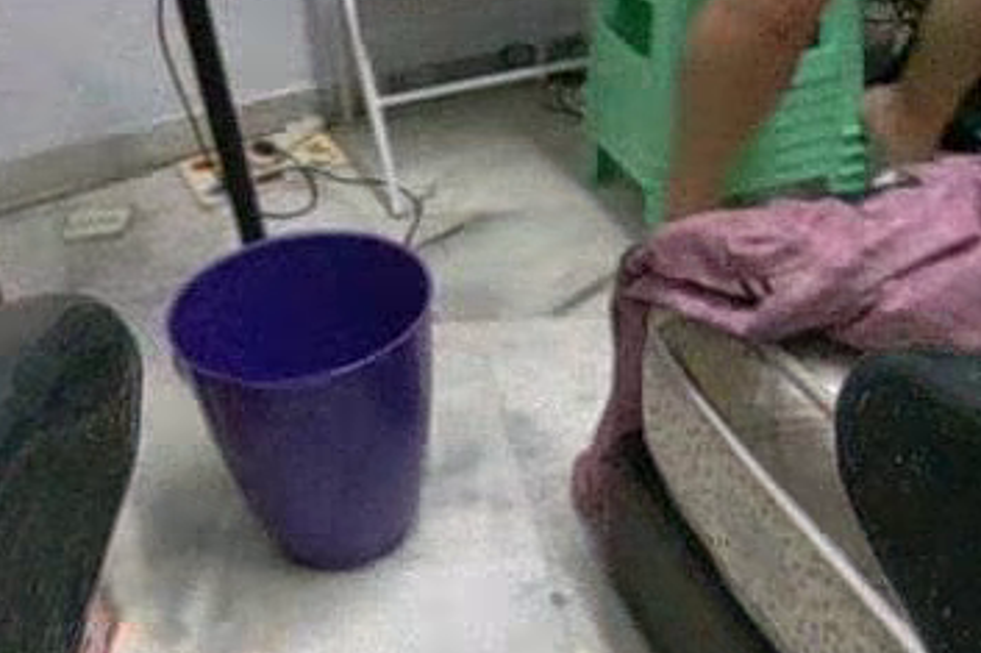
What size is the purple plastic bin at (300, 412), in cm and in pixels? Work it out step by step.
True size ~ 33.0 cm
Endpoints: (300, 237), (300, 559)
Size in the image = 559 - 237 = 322 px
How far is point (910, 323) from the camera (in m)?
0.707
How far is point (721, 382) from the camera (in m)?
0.804
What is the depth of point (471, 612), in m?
1.099
